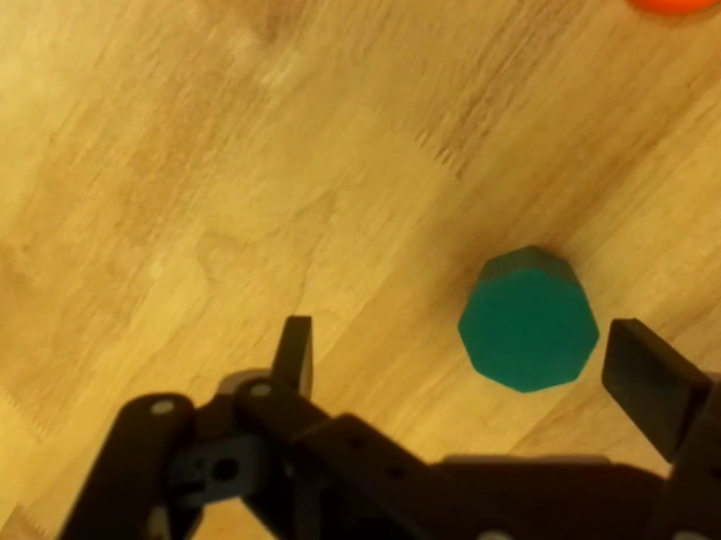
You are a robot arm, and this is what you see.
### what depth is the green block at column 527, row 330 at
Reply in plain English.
It's roughly 16.1 centimeters from the lens.

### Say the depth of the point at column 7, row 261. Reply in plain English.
25.9 centimeters, roughly.

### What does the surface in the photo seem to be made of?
Wood

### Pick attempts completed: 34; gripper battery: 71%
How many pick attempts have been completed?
34 pick attempts

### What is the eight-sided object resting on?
A wood-grain surface

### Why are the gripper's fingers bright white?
They aren't white; the gripper's fingers are black.

